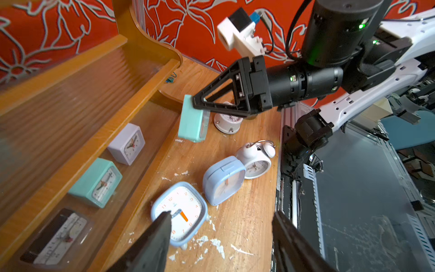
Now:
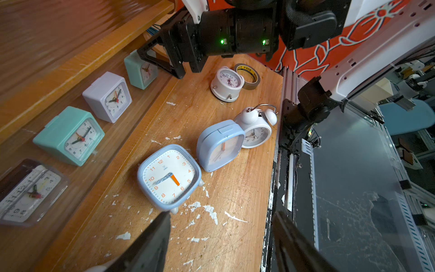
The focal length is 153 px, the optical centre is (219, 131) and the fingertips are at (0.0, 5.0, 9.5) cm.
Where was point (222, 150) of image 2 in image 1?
[226, 184]
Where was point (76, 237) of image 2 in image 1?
out of view
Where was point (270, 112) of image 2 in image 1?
[269, 146]
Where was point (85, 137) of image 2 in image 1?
[107, 182]
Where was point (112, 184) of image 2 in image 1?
[129, 223]
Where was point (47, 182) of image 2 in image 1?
[77, 226]
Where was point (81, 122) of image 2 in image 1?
[105, 171]
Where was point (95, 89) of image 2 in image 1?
[117, 140]
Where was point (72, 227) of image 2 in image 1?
[96, 267]
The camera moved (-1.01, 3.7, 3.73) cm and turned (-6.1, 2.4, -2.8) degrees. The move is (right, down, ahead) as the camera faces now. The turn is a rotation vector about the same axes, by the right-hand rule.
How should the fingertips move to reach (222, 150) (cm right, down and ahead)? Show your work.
In image 1: (226, 184)
Lens distortion: small, but non-square pixels can throw off triangulation
Estimated depth ~ 30.1 cm
Right of the camera ~ 0.5 cm
Down from the camera ~ 3.5 cm
Offset = (right, down, depth) - fingertips = (0.5, 3.5, 30.1) - (0.0, 5.0, 9.5) = (0.5, -1.5, 20.6) cm
If I closed now, would that point be between the fingertips? no
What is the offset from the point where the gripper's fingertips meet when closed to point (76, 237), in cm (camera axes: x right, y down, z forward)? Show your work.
In image 1: out of view, so can't triangulate
Estimated depth ~ 19.5 cm
Right of the camera ~ -18.4 cm
Down from the camera ~ 12.7 cm
Offset = (right, down, depth) - fingertips = (-18.4, 12.7, 19.5) - (0.0, 5.0, 9.5) = (-18.4, 7.7, 10.0) cm
If I closed now, would that point be between the fingertips? no
